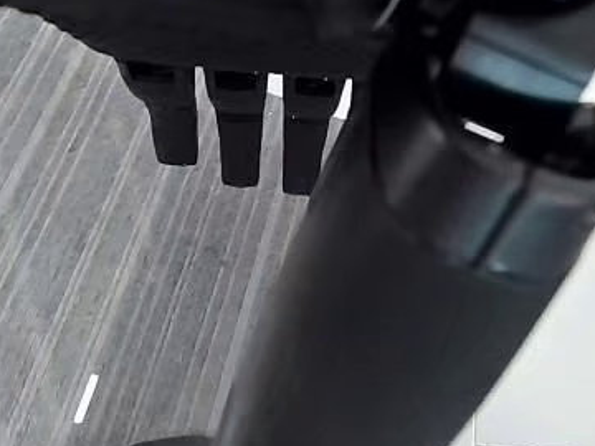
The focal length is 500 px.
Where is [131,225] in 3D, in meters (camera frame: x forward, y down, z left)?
(0.675, 0.002, 0.218)

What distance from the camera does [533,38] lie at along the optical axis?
2.00 inches

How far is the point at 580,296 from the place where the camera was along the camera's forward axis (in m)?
0.459

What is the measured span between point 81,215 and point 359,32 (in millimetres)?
671

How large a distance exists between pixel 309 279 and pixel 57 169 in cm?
69.2

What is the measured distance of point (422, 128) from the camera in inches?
2.00

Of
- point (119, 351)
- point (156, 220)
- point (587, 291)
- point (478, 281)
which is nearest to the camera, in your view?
point (478, 281)

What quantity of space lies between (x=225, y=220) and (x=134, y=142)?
6.58 inches

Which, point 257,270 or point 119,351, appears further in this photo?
point 257,270

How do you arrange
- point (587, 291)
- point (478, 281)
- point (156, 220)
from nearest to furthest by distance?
point (478, 281)
point (587, 291)
point (156, 220)

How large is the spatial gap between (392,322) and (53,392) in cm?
64.2

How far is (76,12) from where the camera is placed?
0.061 meters

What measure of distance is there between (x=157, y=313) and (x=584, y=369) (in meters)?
0.477

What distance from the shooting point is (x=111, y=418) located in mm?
607

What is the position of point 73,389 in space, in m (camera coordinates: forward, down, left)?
(0.609, 0.191, 0.258)

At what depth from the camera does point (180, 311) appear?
65.6cm

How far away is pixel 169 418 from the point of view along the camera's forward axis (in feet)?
2.026

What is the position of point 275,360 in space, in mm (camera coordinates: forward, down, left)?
(75, 20, 3)

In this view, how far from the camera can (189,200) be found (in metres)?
0.702

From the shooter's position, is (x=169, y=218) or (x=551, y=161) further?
(x=169, y=218)

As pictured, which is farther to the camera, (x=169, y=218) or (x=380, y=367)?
(x=169, y=218)

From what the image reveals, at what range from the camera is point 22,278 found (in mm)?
630
